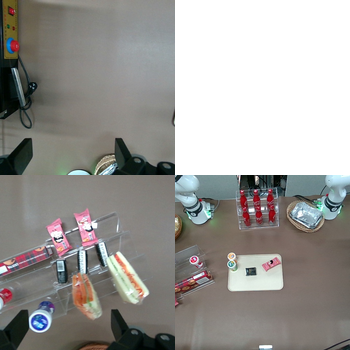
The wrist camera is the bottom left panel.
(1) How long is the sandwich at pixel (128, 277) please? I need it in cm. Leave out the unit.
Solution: 14.7
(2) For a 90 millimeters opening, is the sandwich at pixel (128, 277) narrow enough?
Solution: Yes.
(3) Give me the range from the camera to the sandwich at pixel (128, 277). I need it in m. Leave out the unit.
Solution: 0.354
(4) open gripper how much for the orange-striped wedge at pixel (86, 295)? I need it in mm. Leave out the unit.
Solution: 58
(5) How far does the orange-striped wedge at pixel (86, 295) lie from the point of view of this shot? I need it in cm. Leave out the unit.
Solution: 33.5
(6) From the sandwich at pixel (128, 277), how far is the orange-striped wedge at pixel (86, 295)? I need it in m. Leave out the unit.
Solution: 0.114
